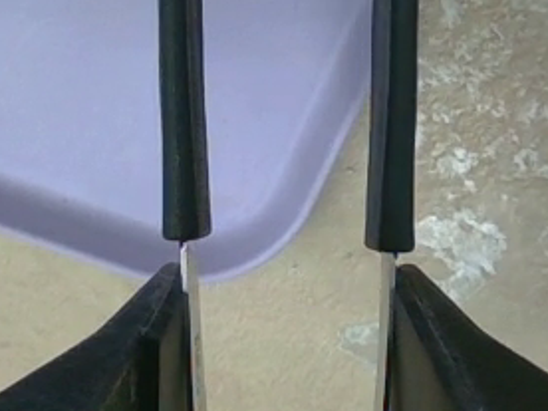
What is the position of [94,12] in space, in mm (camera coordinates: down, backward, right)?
(-44, -198, -41)

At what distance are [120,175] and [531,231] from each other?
0.353 ft

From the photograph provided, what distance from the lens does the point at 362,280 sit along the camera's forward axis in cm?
23.3

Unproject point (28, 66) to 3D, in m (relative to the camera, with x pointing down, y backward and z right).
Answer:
(-0.033, -0.204, -0.058)

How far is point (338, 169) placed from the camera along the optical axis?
0.716ft

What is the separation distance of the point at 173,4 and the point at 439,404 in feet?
0.235

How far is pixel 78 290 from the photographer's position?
9.26 inches

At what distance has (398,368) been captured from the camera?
4.92 inches

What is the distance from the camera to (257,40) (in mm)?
200

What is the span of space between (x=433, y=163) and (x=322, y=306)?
5.1 cm

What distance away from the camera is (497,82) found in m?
0.208

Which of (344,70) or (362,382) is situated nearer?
(344,70)

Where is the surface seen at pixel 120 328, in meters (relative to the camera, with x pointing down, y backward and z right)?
(0.016, -0.113, -0.020)

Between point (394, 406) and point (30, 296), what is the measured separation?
5.36 inches

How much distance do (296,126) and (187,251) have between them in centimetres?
4.0

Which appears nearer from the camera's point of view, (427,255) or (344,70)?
(344,70)

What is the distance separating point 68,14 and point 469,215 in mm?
111

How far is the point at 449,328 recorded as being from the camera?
11.0 cm

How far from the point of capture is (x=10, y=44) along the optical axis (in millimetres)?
202

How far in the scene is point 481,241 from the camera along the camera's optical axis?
227 mm
